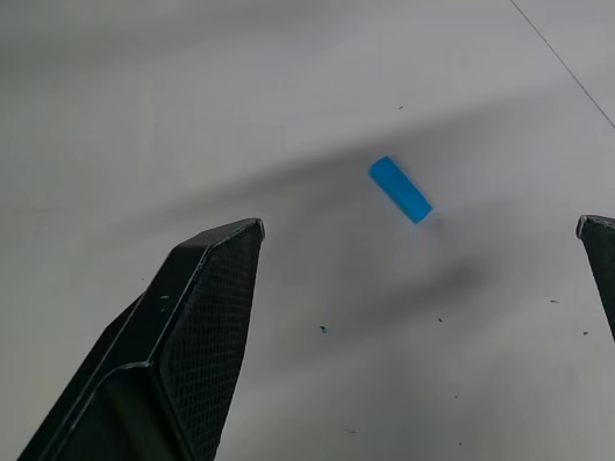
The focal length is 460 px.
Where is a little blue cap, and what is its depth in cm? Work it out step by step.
Position in the image: (385, 172)
Edge pixels: (375, 162), (425, 216)
Apparent size = √((425 − 375)² + (216 − 162)²) = 74 px
Actual size ≈ 3.6 cm
Distance = focal length × actual size / apparent size = 460 × 3.6 / 74 = 22.4 cm
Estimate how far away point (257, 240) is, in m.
0.10
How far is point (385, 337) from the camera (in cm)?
17.3
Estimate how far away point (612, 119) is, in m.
0.29
